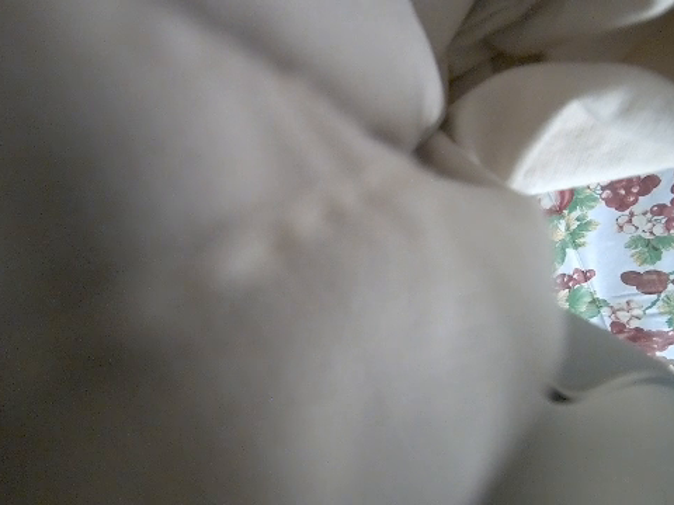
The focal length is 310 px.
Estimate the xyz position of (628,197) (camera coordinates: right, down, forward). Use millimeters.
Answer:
(430, -75, 467)

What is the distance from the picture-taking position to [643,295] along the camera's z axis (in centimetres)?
51.0

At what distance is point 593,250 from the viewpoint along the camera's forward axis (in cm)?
52.0

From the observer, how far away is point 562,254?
1.723 ft

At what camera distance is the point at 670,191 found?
17.28 inches

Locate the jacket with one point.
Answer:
(243, 253)

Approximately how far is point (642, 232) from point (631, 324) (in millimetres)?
163

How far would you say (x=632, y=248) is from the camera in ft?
1.615

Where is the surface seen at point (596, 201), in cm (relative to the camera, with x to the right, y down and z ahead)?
(40.1, -7.2, 48.8)

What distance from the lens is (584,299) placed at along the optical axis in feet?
1.834

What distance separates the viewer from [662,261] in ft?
1.567

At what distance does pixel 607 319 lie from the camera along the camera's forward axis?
558 millimetres
